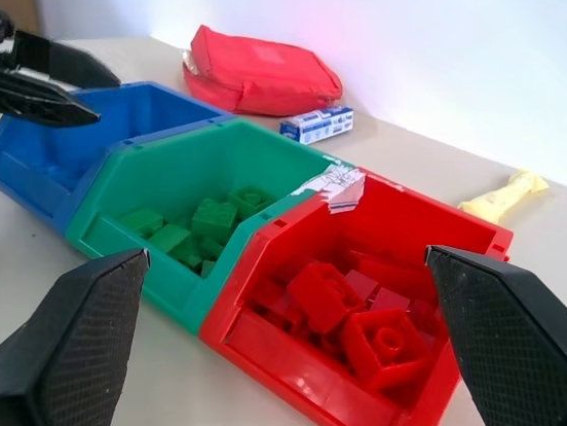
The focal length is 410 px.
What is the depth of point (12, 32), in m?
0.282
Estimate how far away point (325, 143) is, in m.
0.580
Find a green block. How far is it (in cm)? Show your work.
Location: (144, 220)
Endpoints: (130, 212), (157, 230)
Size in pixels = √((157 - 130)² + (230 - 212)²) = 32 px
True size ≈ 2.3 cm
Depth = focal length × true size / size in pixels = 410 × 2.3 / 32 = 29.5 cm
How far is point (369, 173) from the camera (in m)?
0.306
